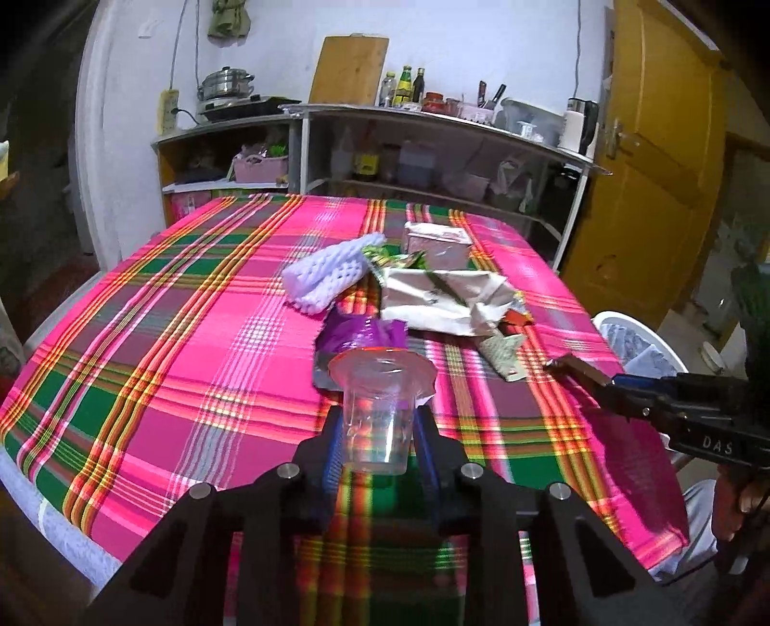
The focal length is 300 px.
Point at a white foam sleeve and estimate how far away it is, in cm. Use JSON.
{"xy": [323, 280], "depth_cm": 22.6}
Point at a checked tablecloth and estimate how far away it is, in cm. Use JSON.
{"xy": [193, 347], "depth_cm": 18.5}
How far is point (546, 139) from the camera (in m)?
0.844
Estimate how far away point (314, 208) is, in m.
0.446
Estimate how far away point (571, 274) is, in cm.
110.9
